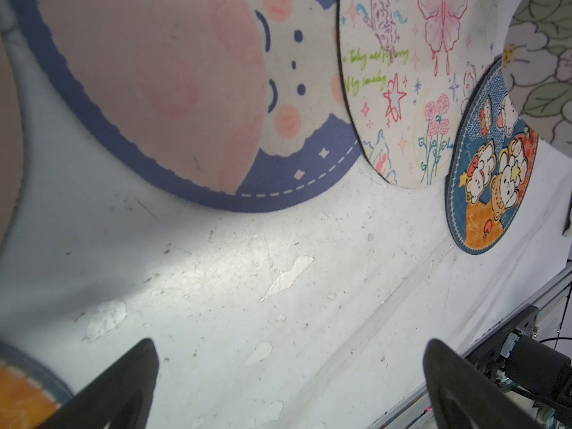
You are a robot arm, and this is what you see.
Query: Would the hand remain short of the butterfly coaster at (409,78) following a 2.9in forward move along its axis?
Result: Yes
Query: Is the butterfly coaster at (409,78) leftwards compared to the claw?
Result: No
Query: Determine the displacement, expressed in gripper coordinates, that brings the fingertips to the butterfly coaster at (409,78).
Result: 3.0in to the right; 3.1in up; 5.1in forward
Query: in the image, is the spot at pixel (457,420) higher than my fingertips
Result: No
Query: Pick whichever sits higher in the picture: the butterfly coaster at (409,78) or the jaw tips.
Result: The butterfly coaster at (409,78)
